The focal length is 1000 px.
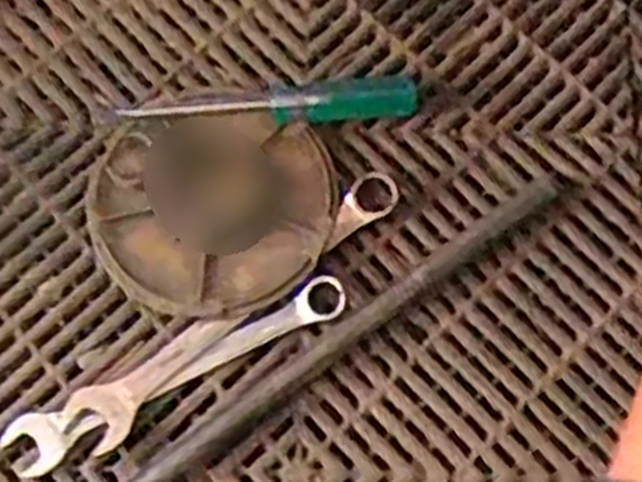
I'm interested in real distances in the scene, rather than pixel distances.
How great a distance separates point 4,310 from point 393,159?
0.799 ft

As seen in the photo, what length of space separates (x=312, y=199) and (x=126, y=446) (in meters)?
0.177

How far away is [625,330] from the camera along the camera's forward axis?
574 millimetres

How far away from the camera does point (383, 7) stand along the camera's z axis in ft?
2.044

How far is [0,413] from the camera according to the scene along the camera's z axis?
1.843 feet

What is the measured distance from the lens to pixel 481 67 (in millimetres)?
615

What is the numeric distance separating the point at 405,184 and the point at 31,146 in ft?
0.743

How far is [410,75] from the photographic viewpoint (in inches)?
24.08

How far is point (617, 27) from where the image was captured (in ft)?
2.028

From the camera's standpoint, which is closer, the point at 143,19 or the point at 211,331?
the point at 211,331

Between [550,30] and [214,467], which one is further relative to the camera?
[550,30]

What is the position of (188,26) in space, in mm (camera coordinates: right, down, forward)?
(-82, -134, 619)

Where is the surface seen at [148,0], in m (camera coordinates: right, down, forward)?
(-0.108, -0.150, 0.622)

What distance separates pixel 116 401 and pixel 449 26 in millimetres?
303

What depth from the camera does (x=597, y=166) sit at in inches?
23.32

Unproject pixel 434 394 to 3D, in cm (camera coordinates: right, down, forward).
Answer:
(6.4, 8.7, 56.5)

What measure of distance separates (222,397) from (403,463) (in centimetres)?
10.8

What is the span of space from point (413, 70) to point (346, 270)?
0.438 ft

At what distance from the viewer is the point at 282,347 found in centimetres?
56.7

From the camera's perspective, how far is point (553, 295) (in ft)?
1.900
